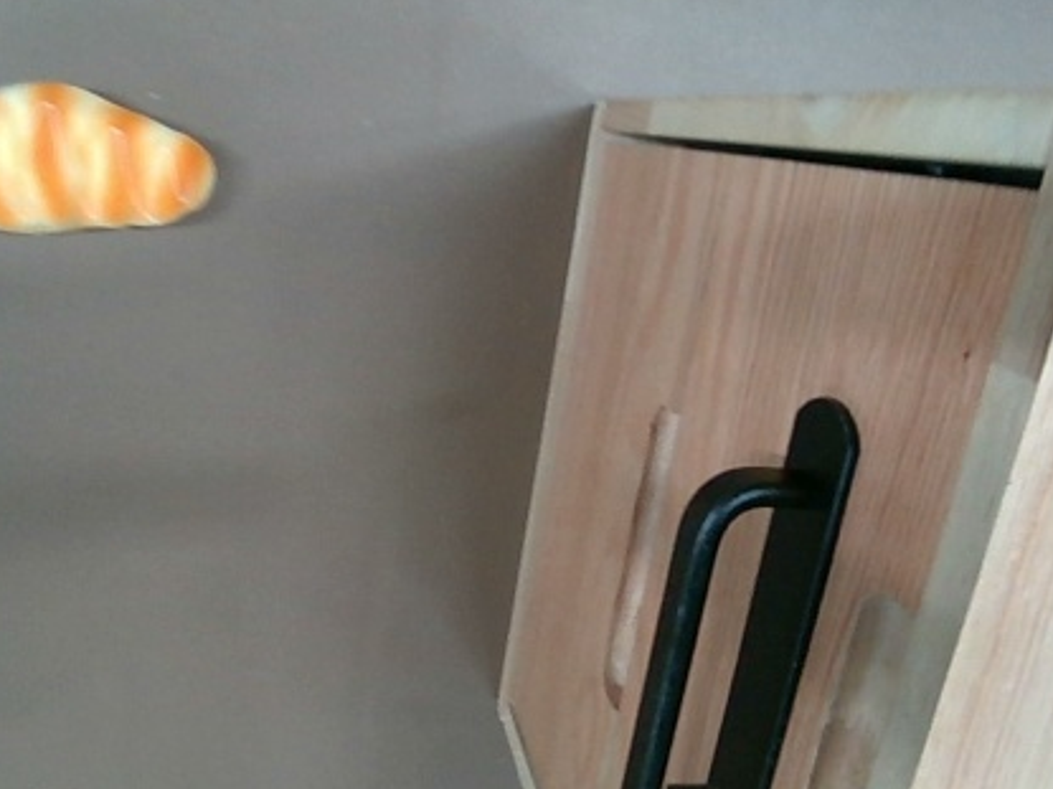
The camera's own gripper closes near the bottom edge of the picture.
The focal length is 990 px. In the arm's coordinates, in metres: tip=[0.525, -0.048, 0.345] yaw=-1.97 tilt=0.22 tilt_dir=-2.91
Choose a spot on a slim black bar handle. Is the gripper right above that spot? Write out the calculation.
Slim black bar handle: pixel (787, 627)
Where the gripper would land: (320, 316)
Gap right in the picture ≈ 0.115 m
Gap up in the picture ≈ -0.031 m
Picture right, in the arm's axes = (cos(yaw), sin(yaw)) = (cos(-1.97), sin(-1.97)) = (-0.389, -0.921)
Picture up, in the arm's axes = (-sin(yaw), cos(yaw)) = (0.921, -0.389)
Move = gap right × picture right + gap up × picture up = 0.115 × (-0.389, -0.921) + (-0.031) × (0.921, -0.389) = (-0.073, -0.094) m
Goal = tip + move = (0.525, -0.048) + (-0.073, -0.094) = (0.452, -0.142) m
Distance to move = √((-0.073)² + (-0.094)²) = 0.119 m
Lined up (within 0.02 m)? 0.119 ≥ 0.02, so no
